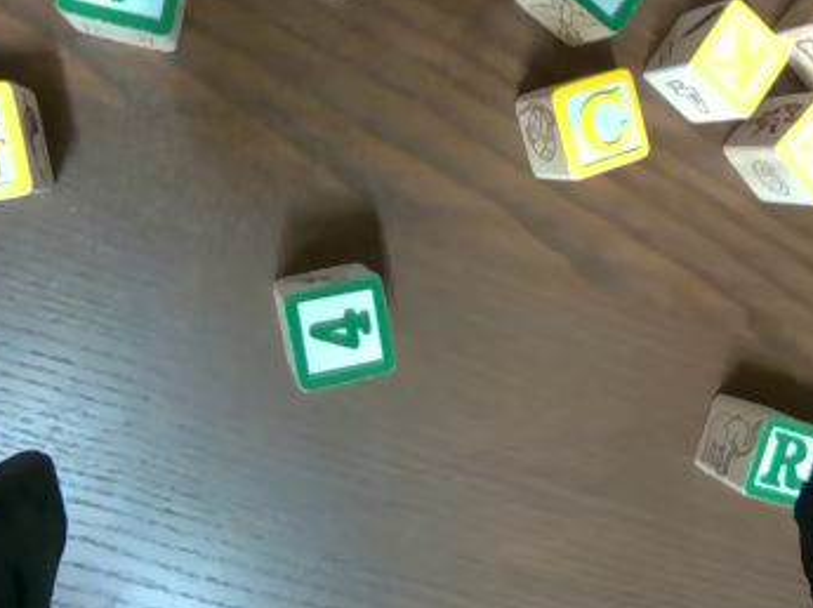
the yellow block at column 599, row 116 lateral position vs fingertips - Right by 6 centimetres
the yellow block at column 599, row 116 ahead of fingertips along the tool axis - 17 centimetres
